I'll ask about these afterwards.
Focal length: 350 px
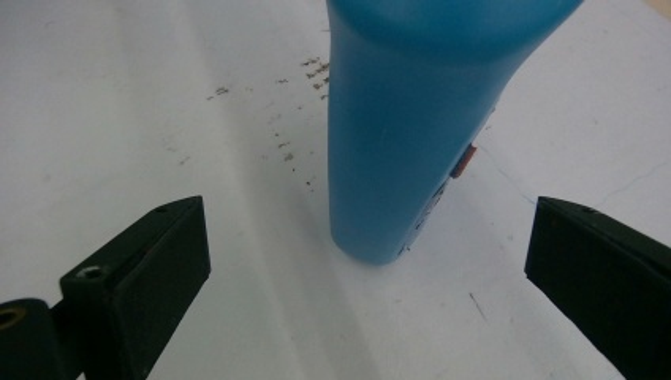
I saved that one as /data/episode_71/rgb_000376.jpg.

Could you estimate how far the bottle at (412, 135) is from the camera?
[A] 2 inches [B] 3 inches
B
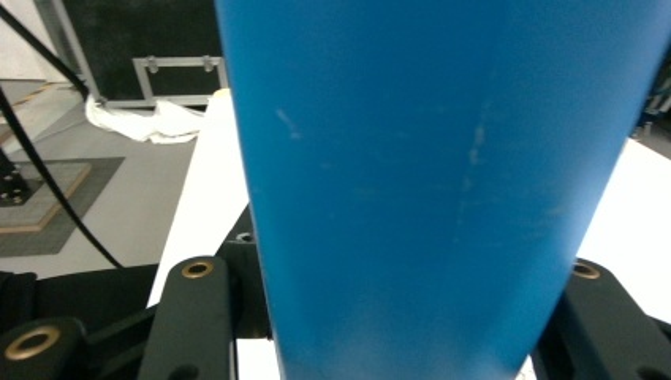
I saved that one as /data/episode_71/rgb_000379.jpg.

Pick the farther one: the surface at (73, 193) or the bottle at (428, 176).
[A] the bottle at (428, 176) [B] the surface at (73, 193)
B
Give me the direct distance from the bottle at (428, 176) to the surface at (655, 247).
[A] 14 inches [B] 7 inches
A
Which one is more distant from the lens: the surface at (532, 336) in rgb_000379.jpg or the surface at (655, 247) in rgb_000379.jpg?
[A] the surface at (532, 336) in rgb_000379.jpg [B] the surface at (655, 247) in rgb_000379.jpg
B
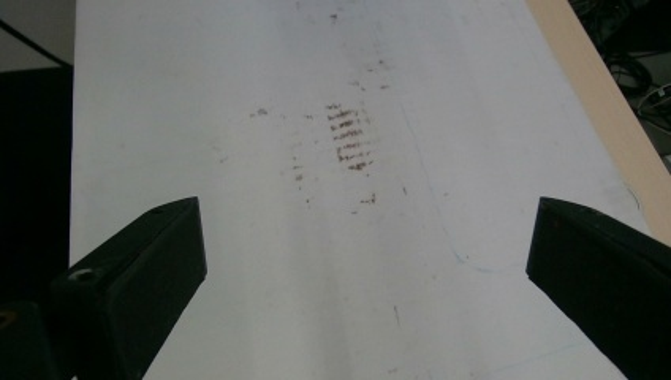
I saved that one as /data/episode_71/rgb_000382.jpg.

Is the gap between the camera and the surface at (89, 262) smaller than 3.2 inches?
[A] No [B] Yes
B
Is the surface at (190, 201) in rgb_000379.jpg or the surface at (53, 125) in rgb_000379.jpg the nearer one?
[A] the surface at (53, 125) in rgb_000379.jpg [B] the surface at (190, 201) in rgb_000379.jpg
B
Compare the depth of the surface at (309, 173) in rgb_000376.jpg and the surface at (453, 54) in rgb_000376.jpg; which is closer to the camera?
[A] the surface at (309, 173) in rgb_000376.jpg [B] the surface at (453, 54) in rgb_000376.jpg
B
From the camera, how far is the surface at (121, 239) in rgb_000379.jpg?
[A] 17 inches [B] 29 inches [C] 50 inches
C
